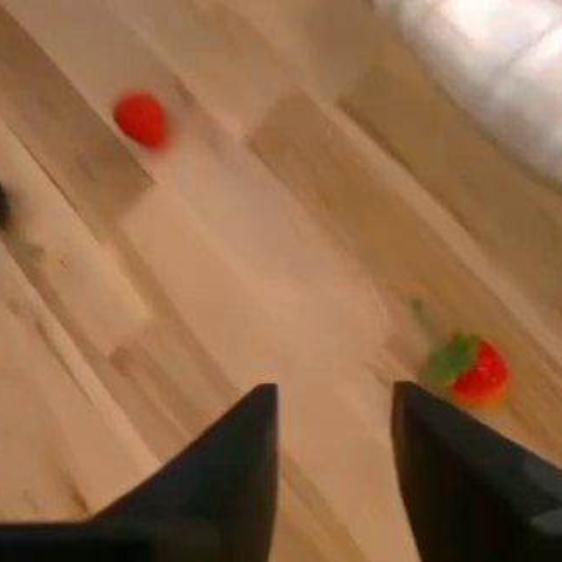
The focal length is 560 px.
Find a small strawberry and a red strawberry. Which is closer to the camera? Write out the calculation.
Small strawberry: at (463, 366), depth ≈ 23.1 cm
Red strawberry: at (138, 110), depth ≈ 27.1 cm
Depths: 23.1 < 27.1
Closer to the camera: small strawberry
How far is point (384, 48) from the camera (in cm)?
25.6
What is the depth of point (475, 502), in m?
0.070
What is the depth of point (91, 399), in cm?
28.3
